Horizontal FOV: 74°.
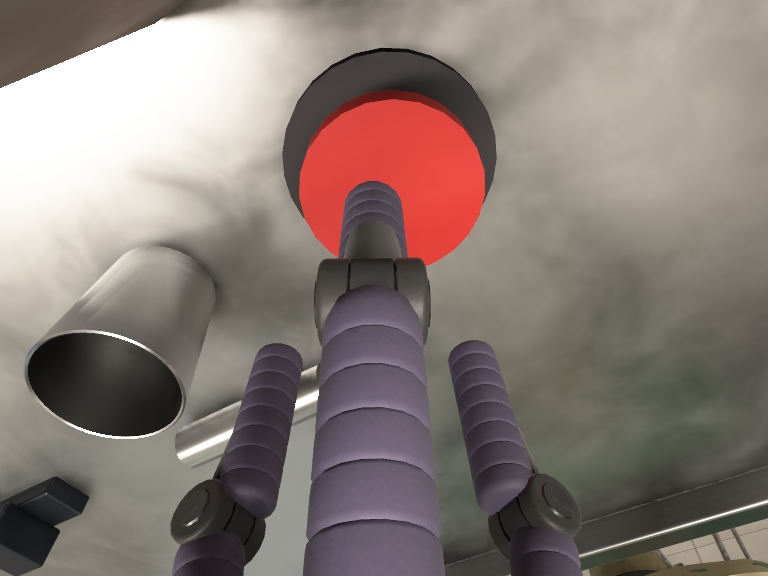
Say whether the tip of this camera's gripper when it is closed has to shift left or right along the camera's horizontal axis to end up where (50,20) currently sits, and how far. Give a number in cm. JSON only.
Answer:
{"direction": "left", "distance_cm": 5.3}

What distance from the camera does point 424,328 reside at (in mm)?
72

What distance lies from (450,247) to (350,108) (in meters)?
0.07

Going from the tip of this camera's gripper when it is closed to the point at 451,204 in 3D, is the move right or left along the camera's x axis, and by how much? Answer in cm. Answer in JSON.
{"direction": "right", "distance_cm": 2.8}

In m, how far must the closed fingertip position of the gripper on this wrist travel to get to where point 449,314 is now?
0.14

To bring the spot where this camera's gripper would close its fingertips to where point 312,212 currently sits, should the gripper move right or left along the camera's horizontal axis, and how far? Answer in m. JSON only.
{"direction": "left", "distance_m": 0.025}

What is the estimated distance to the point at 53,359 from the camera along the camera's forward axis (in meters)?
0.21

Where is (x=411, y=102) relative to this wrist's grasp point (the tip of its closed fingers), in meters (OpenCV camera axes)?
(0.012, -0.076, 0.040)

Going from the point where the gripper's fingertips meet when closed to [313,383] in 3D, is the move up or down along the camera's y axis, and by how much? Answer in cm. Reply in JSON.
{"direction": "down", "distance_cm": 3.7}

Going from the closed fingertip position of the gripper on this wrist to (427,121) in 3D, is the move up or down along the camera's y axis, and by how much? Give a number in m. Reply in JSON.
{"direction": "up", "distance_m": 0.071}

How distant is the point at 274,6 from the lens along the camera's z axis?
18.7cm

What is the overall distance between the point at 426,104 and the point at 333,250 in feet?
0.22

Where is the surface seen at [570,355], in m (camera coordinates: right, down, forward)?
(0.106, 0.038, 0.290)

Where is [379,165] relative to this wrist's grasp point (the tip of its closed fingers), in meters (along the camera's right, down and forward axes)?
(0.001, -0.058, 0.053)

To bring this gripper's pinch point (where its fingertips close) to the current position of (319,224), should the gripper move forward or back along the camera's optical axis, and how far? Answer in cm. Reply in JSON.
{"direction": "forward", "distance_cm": 6.6}

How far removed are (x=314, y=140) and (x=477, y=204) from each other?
65 mm

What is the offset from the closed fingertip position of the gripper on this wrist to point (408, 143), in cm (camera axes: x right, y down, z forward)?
(1.1, -6.5, 4.9)

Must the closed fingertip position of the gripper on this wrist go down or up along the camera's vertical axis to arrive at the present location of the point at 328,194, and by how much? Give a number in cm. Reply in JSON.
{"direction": "up", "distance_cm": 4.8}

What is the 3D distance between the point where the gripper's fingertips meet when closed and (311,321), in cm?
14.4

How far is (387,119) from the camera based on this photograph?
0.18 m
